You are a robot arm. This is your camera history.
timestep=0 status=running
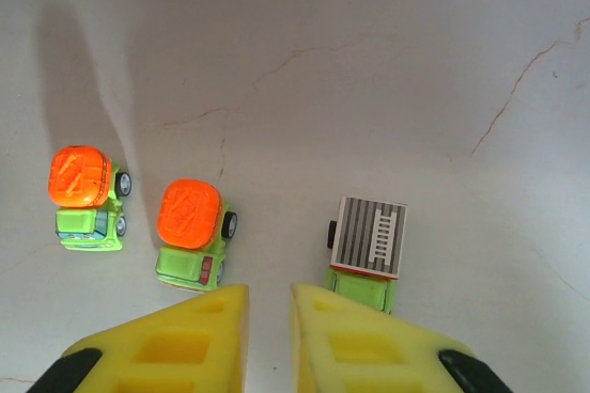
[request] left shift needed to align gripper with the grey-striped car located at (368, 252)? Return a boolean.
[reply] False
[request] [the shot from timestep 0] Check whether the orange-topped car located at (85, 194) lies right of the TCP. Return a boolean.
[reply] False
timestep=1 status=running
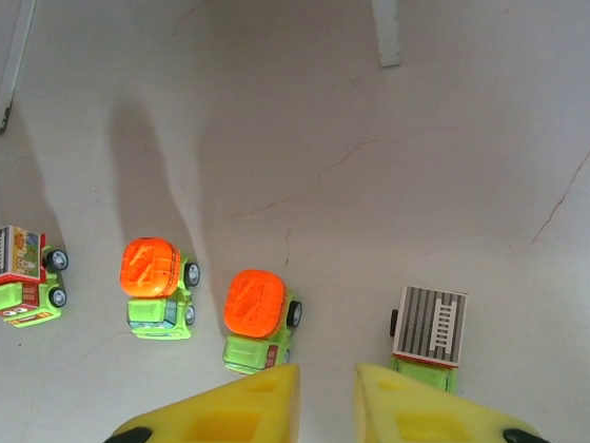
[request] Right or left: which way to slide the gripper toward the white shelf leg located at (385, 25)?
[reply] right
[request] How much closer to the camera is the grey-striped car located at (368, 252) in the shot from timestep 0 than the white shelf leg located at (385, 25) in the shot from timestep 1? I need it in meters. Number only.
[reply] 0.051
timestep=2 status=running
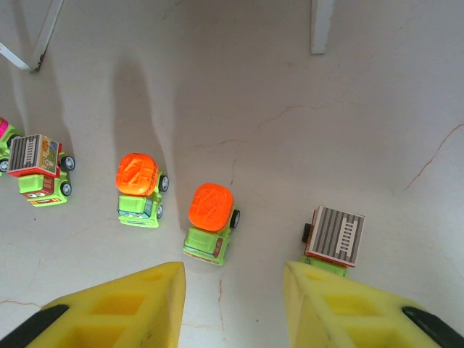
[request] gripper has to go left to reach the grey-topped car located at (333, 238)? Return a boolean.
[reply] False
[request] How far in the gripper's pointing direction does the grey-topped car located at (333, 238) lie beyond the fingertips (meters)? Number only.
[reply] 0.057
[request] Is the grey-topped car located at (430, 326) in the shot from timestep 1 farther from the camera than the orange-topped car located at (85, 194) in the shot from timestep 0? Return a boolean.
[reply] False
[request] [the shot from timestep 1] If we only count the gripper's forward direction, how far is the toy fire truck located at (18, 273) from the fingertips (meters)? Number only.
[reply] 0.115
